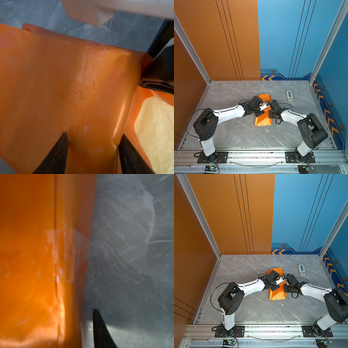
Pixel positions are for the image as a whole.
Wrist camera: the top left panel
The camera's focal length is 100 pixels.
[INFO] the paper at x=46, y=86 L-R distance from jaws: left 5 centimetres
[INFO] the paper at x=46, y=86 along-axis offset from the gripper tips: 4 centimetres
